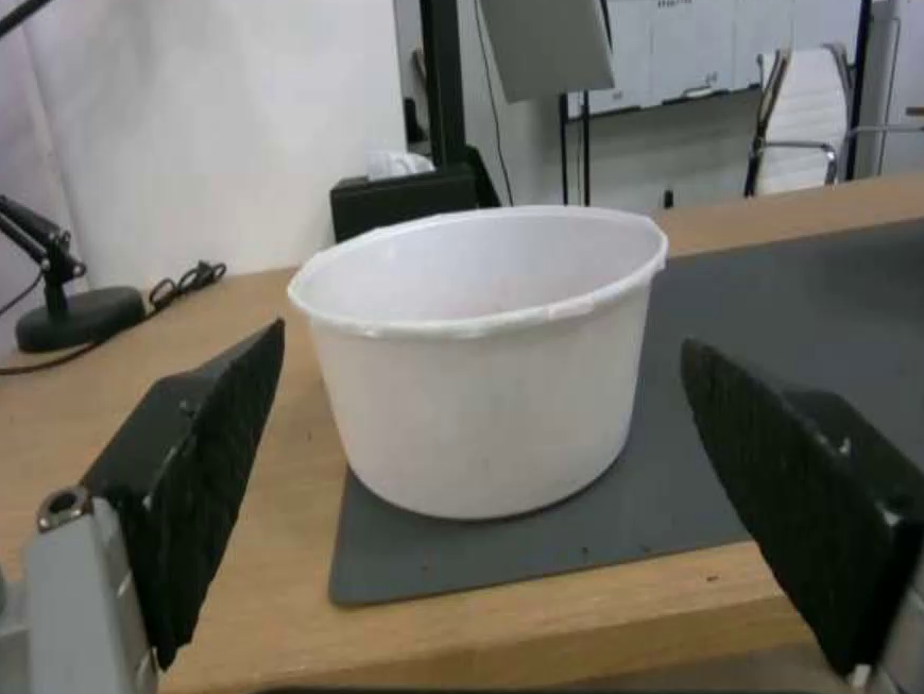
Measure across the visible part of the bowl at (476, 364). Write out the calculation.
Actual size: about 16.9 cm
Endpoints: (325, 384), (641, 344)
Size in pixels = sqrt((641 - 325)^2 + (384 - 344)^2) = 319 px
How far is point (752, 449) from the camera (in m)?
0.097
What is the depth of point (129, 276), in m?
0.838
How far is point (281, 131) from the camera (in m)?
0.795
